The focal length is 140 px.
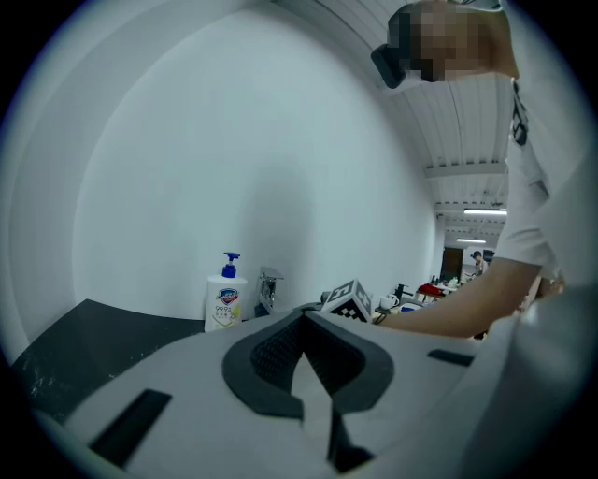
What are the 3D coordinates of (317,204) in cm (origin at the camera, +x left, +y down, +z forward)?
(-6.4, -13.3, 51.9)

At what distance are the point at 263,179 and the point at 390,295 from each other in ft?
3.950

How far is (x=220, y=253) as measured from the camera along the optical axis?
349mm

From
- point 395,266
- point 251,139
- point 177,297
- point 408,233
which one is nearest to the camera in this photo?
point 177,297

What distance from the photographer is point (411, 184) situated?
1216 mm

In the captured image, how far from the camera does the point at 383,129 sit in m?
0.855

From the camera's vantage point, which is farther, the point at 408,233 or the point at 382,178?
the point at 408,233

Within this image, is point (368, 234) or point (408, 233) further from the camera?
point (408, 233)

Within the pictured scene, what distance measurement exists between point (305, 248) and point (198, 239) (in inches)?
13.20

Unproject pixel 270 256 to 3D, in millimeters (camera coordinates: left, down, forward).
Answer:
(92, 54, 431)

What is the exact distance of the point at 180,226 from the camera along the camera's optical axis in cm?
28.7

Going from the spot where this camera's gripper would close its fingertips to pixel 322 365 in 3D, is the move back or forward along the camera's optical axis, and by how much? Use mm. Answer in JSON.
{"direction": "back", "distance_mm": 33}

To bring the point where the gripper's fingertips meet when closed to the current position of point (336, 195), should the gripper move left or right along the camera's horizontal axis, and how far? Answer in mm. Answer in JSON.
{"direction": "right", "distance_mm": 148}

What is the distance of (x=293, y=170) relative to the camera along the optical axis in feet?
1.488

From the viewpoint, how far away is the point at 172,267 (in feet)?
0.912

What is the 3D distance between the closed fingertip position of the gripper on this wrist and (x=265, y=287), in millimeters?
255

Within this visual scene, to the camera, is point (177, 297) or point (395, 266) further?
point (395, 266)

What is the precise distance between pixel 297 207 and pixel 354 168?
0.410 metres

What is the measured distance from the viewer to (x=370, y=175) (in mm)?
725

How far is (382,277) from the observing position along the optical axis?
0.892m

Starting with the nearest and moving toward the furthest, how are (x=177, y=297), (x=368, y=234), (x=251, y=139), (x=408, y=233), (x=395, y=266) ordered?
(x=177, y=297) → (x=251, y=139) → (x=368, y=234) → (x=395, y=266) → (x=408, y=233)

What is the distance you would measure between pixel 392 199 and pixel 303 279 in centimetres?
90.8

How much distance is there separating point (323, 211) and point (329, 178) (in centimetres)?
14.7

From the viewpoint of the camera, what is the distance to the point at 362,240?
702 millimetres

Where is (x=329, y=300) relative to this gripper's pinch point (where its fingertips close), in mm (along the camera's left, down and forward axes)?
(-45, 58, 131)

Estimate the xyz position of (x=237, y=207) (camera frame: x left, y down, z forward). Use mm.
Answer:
(172, -90, 366)

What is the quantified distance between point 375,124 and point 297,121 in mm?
746
